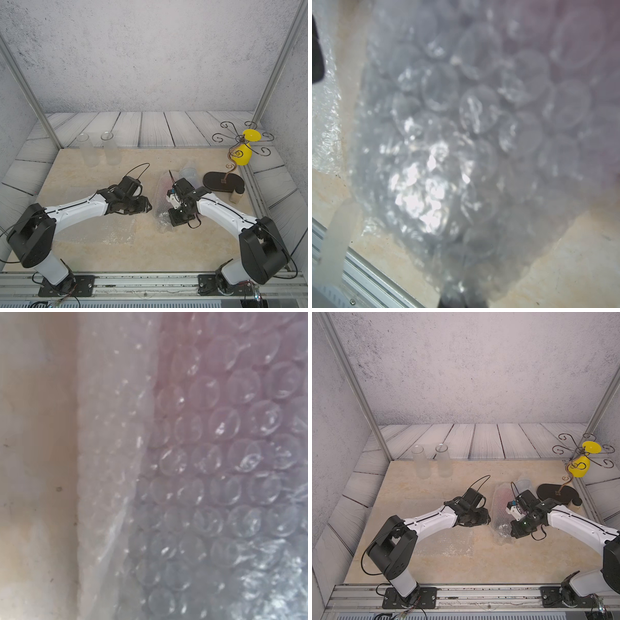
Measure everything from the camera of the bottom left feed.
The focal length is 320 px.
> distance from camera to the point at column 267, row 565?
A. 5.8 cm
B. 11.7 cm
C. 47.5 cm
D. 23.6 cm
B. 11.7 cm
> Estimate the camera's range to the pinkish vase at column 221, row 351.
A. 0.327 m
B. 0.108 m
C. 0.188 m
B. 0.108 m
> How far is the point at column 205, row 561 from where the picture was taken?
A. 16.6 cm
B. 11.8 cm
B. 11.8 cm
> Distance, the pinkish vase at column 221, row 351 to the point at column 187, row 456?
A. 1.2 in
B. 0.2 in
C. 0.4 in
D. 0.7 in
A. 1.2 in
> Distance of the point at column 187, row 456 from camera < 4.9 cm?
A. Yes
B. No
B. No
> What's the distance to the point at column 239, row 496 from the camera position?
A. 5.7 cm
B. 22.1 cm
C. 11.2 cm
C. 11.2 cm
